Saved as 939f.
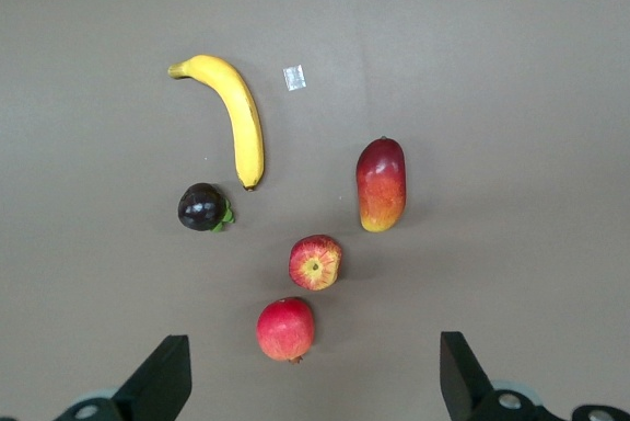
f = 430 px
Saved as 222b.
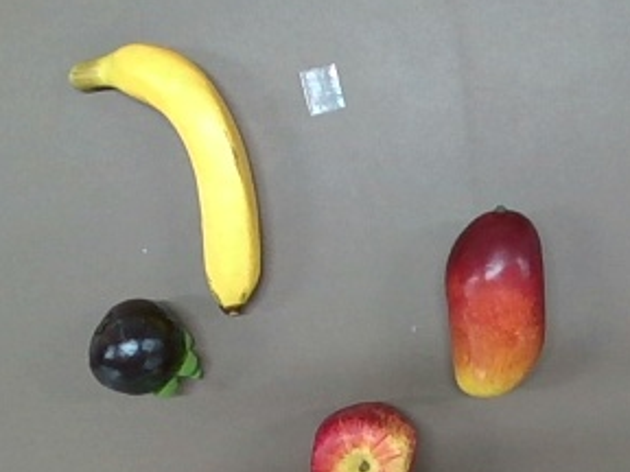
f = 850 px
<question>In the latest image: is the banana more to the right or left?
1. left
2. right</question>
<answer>1. left</answer>
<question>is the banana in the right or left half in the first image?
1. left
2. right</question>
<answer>1. left</answer>
